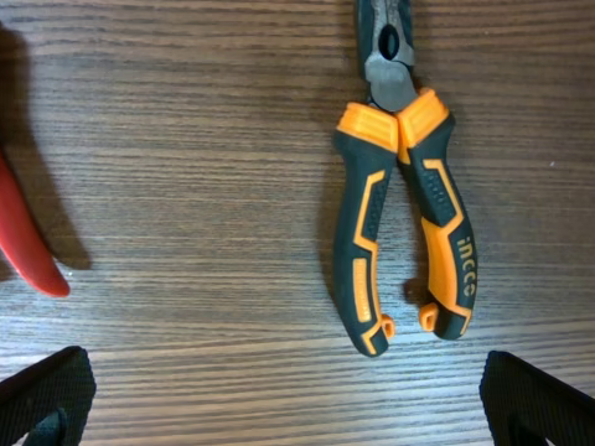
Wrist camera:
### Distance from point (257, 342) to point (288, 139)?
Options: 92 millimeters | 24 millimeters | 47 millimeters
92 millimeters

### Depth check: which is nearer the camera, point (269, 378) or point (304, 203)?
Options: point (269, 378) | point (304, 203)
point (304, 203)

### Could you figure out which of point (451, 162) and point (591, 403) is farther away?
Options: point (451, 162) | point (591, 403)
point (451, 162)

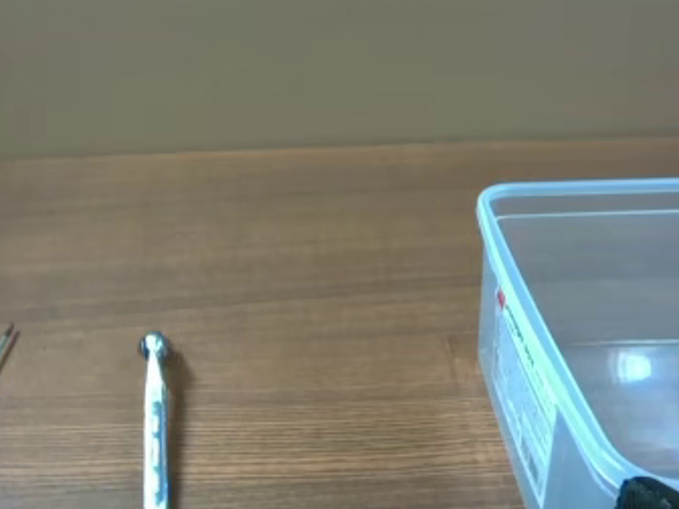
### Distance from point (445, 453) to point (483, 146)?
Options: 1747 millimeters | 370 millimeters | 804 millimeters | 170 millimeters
370 millimeters

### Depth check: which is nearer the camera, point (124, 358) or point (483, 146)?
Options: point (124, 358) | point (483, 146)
point (124, 358)

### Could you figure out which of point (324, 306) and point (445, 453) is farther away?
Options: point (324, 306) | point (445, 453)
point (324, 306)

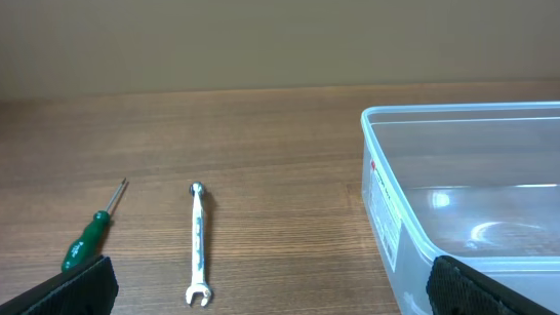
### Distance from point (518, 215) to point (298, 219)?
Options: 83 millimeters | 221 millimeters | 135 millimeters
221 millimeters

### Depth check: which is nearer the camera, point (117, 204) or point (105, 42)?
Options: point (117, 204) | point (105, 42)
point (117, 204)

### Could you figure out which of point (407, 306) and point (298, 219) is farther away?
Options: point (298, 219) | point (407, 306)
point (298, 219)

